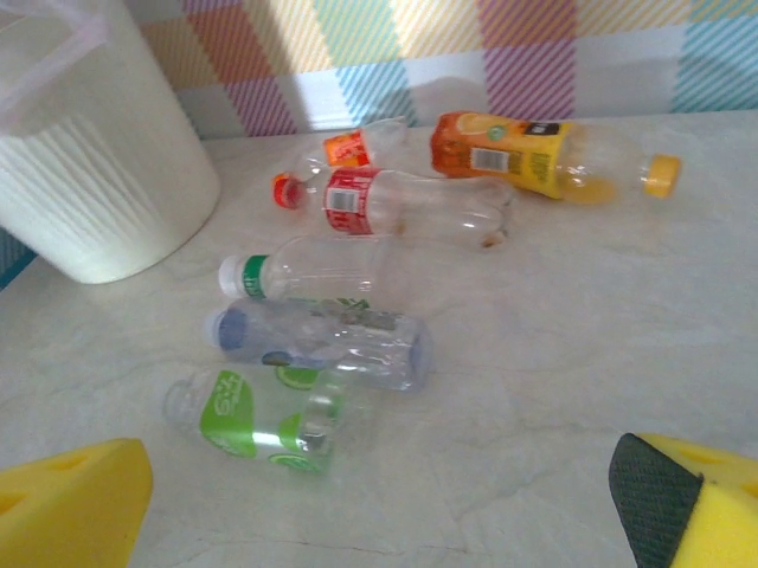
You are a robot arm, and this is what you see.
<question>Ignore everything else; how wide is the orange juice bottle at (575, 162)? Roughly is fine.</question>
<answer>about 58mm</answer>
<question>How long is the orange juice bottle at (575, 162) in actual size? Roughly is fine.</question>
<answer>about 201mm</answer>
